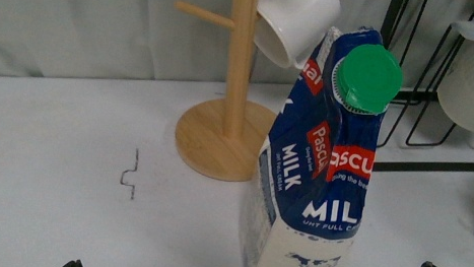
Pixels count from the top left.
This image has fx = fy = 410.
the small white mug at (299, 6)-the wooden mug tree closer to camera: the small white mug
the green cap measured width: 2.8 cm
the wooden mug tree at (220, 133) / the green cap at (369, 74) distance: 26.2 cm
